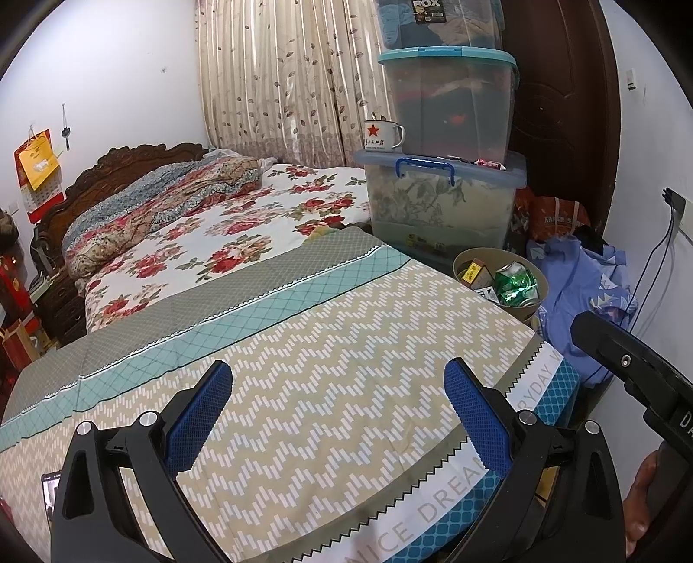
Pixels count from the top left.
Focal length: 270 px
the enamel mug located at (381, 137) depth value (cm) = 62
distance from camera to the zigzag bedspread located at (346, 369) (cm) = 32
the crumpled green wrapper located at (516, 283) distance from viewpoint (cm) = 46
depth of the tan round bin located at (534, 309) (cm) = 40
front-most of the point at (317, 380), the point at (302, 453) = point at (302, 453)
